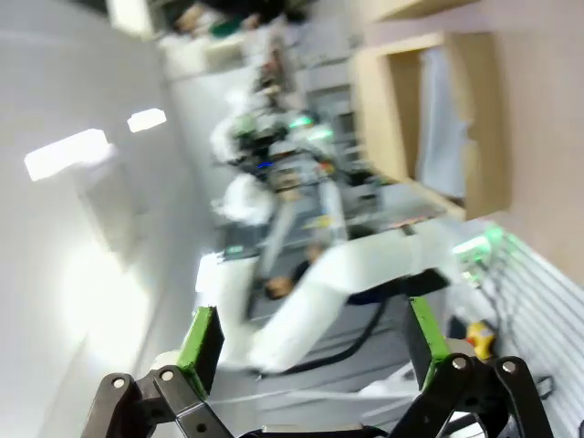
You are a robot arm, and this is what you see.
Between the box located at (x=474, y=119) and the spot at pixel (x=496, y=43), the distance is 11 centimetres.
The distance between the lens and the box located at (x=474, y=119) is 34 centimetres.
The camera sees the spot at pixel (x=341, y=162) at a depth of 222 centimetres.
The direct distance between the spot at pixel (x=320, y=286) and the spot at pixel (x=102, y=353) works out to 200 centimetres.
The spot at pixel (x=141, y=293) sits 273 centimetres from the camera.
